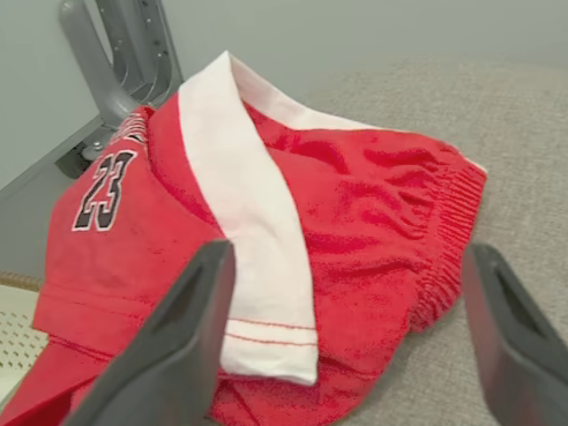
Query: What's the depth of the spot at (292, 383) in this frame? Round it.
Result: Approx. 0.18 m
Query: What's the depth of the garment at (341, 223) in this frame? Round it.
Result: Approx. 0.20 m
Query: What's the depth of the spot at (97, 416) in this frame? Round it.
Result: Approx. 0.07 m
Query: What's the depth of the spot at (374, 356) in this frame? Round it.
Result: Approx. 0.18 m
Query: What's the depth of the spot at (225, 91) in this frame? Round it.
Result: Approx. 0.25 m
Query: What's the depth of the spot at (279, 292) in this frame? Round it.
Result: Approx. 0.18 m
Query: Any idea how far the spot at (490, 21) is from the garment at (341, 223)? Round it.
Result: Approx. 0.51 m
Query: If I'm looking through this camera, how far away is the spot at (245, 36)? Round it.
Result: Approx. 0.81 m
